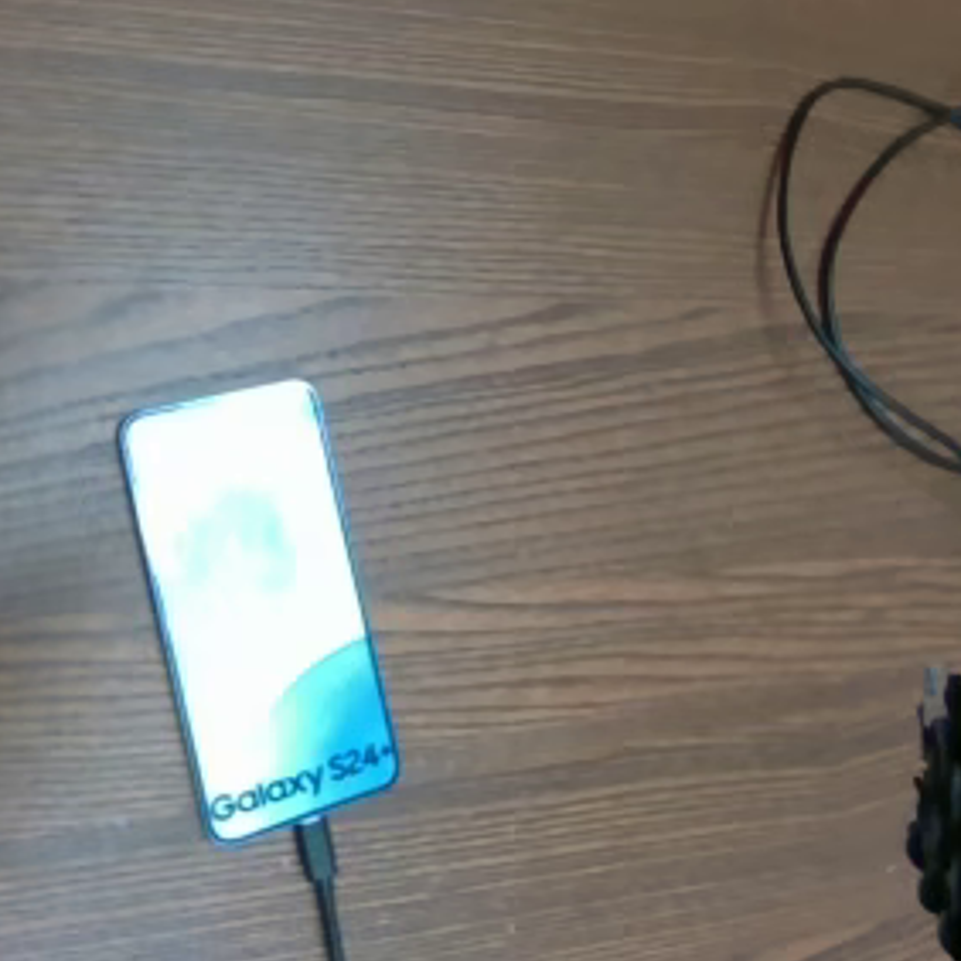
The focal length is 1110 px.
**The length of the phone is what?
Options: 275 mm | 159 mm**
159 mm

